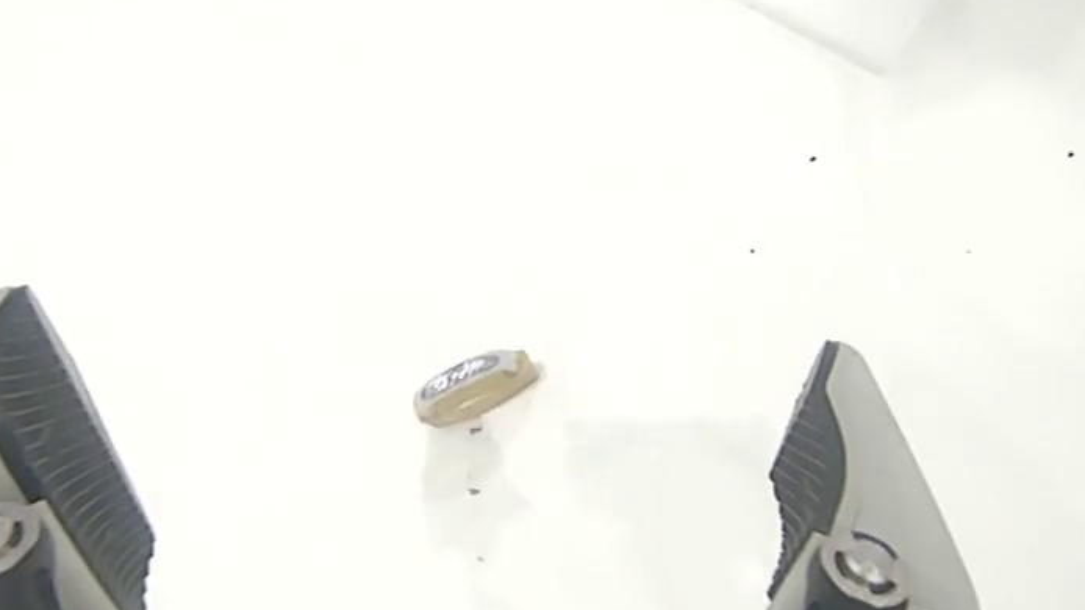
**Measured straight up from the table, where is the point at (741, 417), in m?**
~0.000 m.

